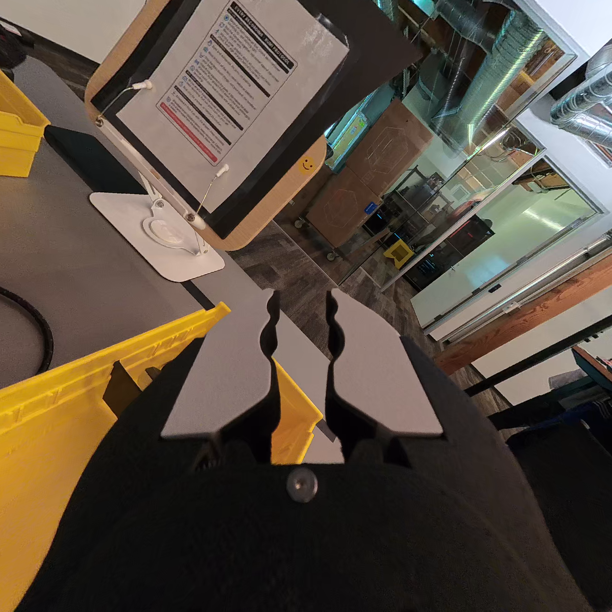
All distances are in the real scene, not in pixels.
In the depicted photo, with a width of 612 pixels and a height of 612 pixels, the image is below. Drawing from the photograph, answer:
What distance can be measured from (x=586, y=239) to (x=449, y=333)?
6.306 ft

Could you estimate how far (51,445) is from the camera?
0.240m

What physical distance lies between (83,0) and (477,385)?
420.8 cm

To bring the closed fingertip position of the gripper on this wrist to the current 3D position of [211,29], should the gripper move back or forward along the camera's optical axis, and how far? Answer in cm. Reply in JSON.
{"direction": "forward", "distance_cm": 21.1}

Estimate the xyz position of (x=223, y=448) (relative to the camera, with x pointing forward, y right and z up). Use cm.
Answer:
(6.3, -2.0, -3.5)

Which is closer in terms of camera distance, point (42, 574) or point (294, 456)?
point (42, 574)

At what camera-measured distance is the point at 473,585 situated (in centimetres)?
3.9

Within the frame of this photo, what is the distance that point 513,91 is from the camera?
3615mm

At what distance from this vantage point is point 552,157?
281.9cm

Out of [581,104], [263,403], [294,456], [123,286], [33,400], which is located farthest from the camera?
[581,104]

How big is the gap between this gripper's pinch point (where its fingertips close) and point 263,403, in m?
0.082

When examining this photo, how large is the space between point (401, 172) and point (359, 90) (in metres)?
2.701

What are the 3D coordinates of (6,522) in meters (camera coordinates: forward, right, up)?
(0.199, -0.232, -0.168)

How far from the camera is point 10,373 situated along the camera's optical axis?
0.254m

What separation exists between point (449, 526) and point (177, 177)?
0.462 meters

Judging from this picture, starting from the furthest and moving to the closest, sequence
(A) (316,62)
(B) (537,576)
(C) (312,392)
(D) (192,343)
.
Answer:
1. (C) (312,392)
2. (A) (316,62)
3. (D) (192,343)
4. (B) (537,576)

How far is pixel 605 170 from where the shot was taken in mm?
2715

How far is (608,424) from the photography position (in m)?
1.957

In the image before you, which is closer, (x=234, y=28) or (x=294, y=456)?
(x=294, y=456)

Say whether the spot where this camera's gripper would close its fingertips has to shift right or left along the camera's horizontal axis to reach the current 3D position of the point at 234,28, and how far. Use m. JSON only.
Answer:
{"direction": "left", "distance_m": 0.096}

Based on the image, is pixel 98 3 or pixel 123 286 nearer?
pixel 123 286

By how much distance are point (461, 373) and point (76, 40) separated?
578.2 centimetres

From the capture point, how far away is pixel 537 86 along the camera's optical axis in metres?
2.274

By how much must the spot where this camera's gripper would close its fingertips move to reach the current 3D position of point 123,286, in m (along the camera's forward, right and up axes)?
(0.247, -0.278, 0.023)

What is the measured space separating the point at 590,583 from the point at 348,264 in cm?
333.3

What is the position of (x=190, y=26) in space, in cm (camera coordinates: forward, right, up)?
(36.0, -16.2, 39.2)

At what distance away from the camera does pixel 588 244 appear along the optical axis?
2.973 m
